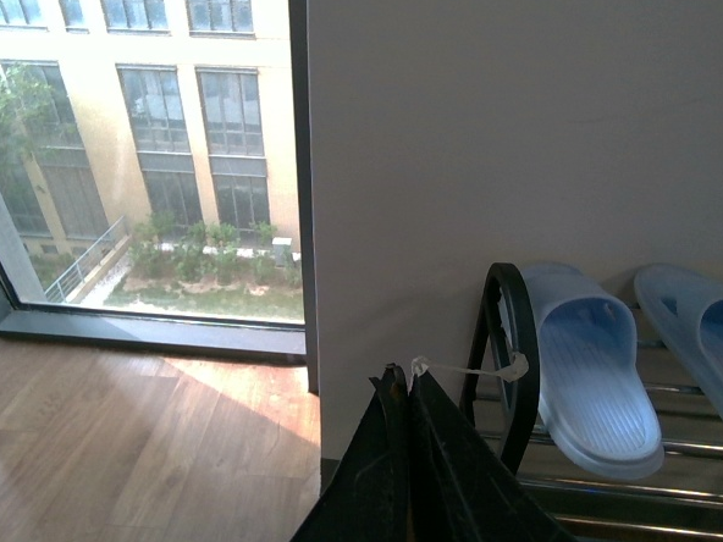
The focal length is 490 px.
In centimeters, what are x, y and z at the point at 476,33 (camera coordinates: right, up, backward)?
(9.8, 20.2, -41.5)

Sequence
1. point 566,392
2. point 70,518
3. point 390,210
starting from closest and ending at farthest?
1. point 566,392
2. point 390,210
3. point 70,518

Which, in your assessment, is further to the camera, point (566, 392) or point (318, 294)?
point (318, 294)

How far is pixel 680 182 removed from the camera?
0.475 metres

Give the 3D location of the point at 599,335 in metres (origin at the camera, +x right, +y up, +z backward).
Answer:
(0.211, -0.057, -0.432)

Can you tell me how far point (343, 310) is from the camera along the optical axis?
1.890ft

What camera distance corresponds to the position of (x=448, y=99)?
444 millimetres

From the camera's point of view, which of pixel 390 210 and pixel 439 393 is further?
pixel 390 210

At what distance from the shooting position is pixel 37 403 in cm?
105.2

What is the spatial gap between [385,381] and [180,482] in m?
0.949

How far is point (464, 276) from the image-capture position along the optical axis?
541 millimetres

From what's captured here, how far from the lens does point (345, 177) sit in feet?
1.607

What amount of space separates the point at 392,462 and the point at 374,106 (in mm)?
421

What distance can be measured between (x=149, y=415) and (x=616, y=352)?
3.076 feet

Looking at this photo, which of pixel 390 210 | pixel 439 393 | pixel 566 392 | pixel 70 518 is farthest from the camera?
pixel 70 518

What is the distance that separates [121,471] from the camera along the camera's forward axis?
2.990 feet

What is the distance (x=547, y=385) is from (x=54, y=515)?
89.2 cm

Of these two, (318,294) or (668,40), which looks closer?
(668,40)

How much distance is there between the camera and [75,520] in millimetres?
833

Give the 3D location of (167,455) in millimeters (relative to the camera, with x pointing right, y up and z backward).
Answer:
(-379, -363, -943)

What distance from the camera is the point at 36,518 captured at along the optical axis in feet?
2.741

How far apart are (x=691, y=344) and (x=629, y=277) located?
127 millimetres

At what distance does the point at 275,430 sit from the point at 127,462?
0.941 ft
